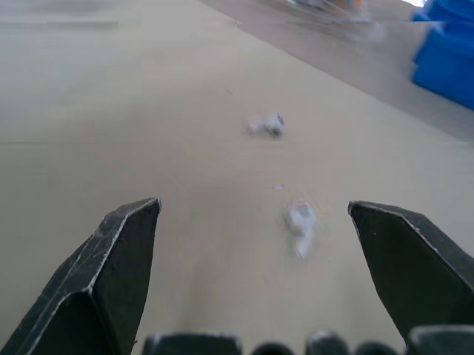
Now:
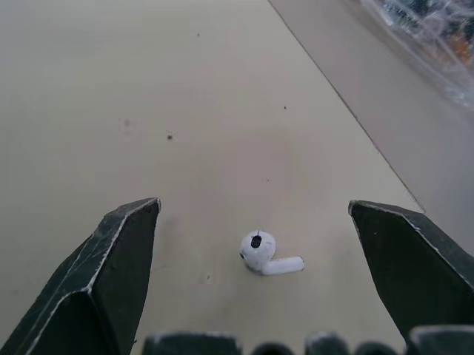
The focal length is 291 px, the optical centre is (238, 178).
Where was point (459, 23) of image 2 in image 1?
out of view
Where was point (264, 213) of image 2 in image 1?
[285, 96]
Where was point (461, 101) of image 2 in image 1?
[356, 31]
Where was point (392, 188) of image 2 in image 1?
[339, 77]
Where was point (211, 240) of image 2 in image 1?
[269, 109]
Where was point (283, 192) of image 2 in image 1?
[289, 88]
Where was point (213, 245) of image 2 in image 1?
[272, 110]
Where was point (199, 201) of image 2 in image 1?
[255, 98]
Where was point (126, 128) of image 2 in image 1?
[205, 83]
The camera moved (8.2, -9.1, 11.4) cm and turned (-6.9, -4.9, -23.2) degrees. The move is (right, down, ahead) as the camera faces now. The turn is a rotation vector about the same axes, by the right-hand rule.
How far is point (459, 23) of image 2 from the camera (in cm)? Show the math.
Match in image 1: out of view, so can't triangulate
Depth by eye ≈ 22.5 cm
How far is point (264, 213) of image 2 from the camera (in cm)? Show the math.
Match in image 1: (285, 96)
Lens distortion: small
With the camera's turn undone = (285, 96) rotated by (6.9, 4.9, 23.2) degrees = (350, 88)
Shift in y = 88 - 213 = -125 px
Pixels from centre = 88 - 178 = -90 px
Depth = (focal length * move down - pixels from centre * move ahead) / shift = (291 * (-9.1) - (-90) * 11.4) / (-125) = (-2648.1 - (-1026)) / (-125) = -1622.1 / (-125) = 13.0 cm
